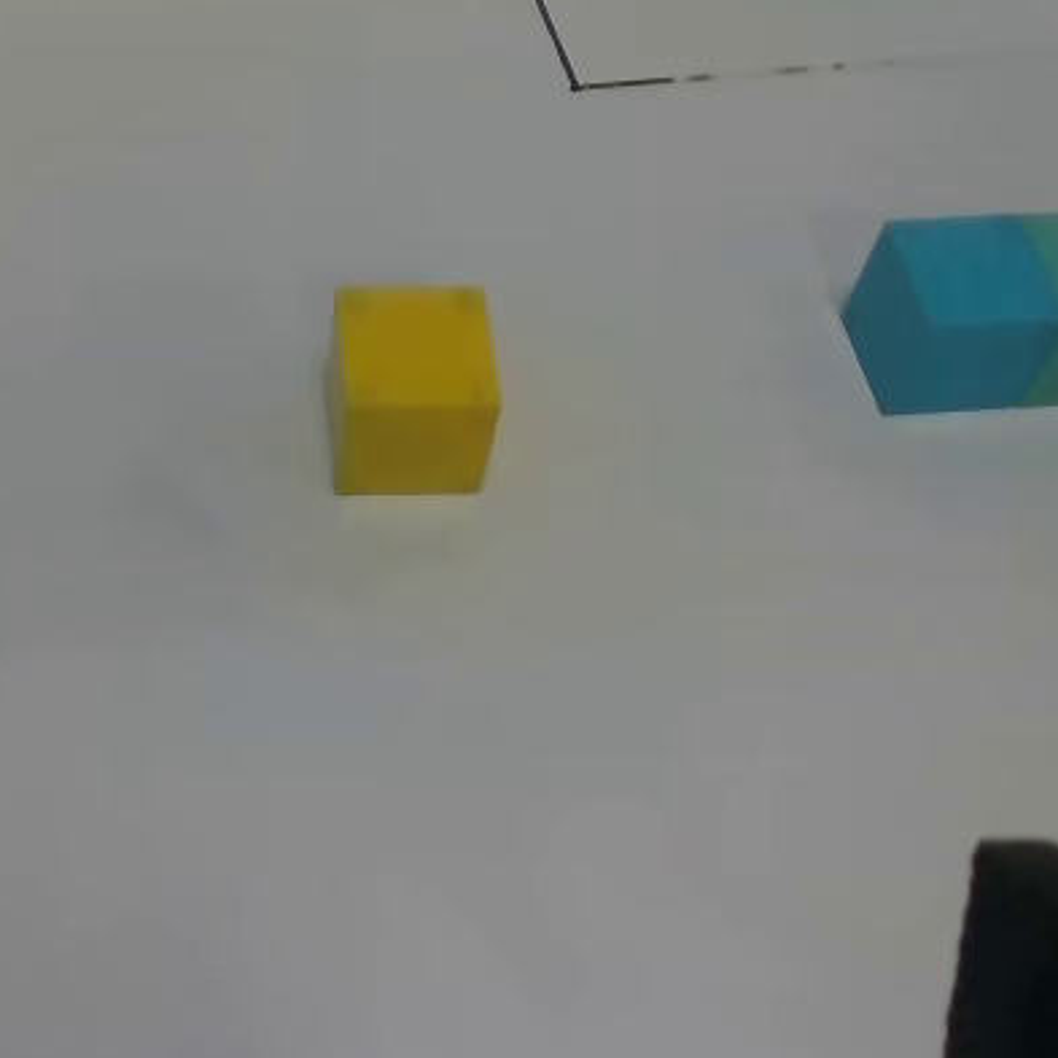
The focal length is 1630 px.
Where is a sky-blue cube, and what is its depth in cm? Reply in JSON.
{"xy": [954, 313], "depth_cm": 44.7}
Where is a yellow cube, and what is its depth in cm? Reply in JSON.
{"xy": [415, 394], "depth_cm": 41.1}
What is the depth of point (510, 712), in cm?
40.6
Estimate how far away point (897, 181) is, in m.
0.532
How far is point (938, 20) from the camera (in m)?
0.583
